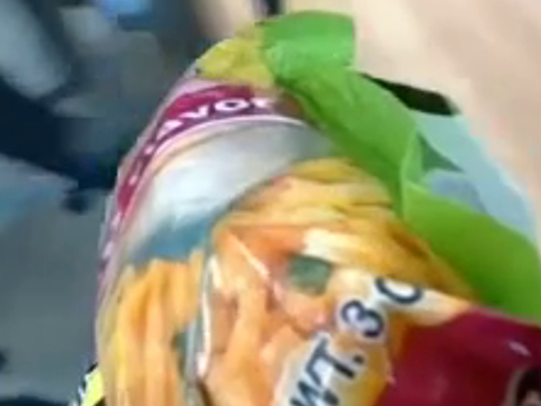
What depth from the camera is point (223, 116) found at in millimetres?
96

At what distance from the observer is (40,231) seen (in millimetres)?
1522

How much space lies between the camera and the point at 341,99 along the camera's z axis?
0.096 metres

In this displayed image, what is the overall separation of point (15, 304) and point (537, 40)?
53.26 inches

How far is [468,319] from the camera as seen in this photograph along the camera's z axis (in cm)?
6.8

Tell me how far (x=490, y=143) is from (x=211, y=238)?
0.517 feet

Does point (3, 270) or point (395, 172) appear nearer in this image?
point (395, 172)

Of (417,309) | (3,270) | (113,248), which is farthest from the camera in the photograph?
(3,270)

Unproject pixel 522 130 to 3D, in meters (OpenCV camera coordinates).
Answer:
(0.064, -0.018, 0.218)

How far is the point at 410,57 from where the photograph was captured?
0.251 metres

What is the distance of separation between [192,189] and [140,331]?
16 mm

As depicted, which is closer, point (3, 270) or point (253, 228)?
point (253, 228)

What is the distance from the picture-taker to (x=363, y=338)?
6.5cm

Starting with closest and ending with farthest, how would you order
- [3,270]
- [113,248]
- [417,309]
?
[417,309]
[113,248]
[3,270]

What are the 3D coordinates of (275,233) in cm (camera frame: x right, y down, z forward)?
(0.0, 0.3, 7.5)

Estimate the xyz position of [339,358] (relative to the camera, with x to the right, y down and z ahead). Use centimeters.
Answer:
(0.5, 1.3, 6.5)

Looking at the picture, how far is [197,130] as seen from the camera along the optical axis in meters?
0.095

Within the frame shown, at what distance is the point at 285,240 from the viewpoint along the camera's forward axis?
7.4cm

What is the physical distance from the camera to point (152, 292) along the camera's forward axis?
0.080 meters

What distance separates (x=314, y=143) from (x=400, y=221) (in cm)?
1.6

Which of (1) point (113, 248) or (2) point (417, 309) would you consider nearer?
(2) point (417, 309)
